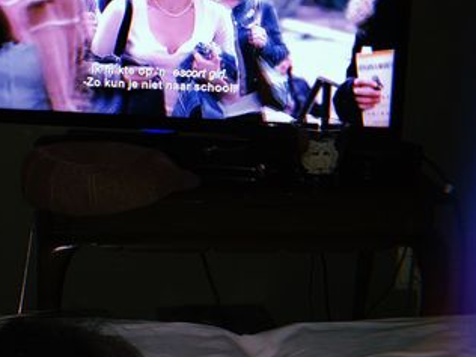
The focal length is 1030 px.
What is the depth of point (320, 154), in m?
2.242
